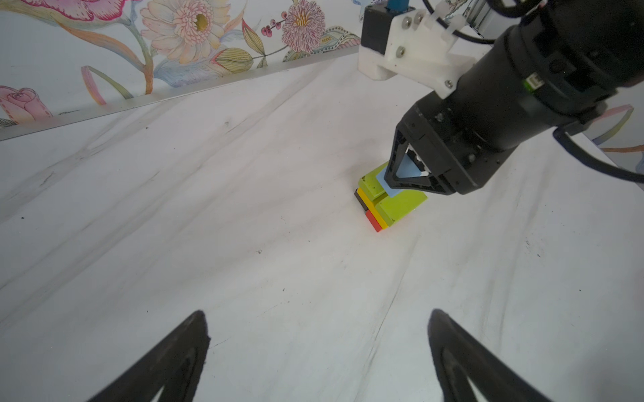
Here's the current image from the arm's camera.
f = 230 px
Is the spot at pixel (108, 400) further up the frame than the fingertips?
No.
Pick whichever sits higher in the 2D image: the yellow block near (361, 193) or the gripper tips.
The yellow block near (361, 193).
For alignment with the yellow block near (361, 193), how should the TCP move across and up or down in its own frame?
0.06 metres right and 0.05 metres down.
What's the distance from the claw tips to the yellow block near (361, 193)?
0.23 metres.
